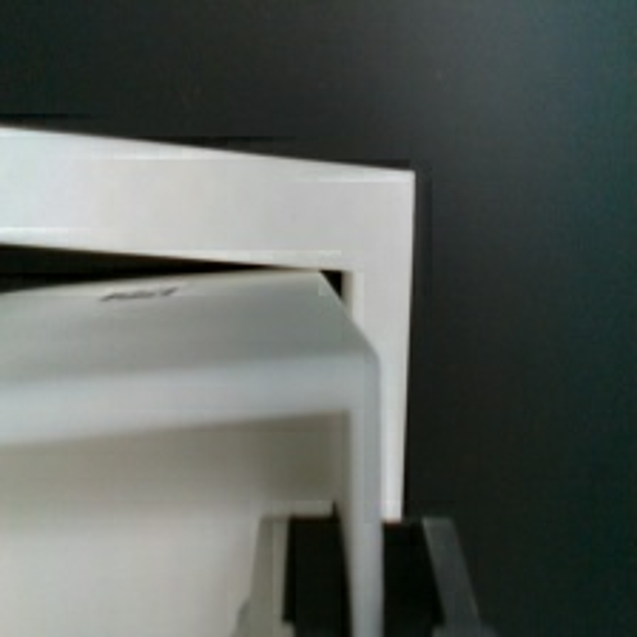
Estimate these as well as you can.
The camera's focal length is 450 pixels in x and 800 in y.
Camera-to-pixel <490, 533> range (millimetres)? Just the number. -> 195
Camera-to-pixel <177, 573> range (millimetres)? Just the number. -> 96
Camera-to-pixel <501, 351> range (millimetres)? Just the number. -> 191
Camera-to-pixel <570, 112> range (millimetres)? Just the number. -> 188
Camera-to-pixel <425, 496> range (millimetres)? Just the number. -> 192
